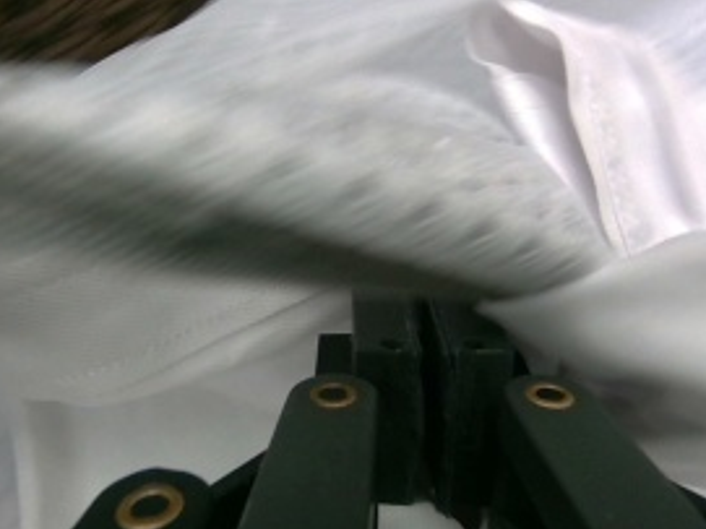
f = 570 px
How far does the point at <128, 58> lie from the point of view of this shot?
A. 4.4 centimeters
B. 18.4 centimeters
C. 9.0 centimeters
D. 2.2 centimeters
B. 18.4 centimeters
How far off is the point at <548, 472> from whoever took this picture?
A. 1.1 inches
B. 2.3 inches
B. 2.3 inches
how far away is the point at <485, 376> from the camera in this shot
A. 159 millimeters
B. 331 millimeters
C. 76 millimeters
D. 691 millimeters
C. 76 millimeters
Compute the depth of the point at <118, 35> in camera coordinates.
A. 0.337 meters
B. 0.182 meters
B. 0.182 meters
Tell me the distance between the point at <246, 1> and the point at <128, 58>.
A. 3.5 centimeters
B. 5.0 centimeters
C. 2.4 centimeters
B. 5.0 centimeters
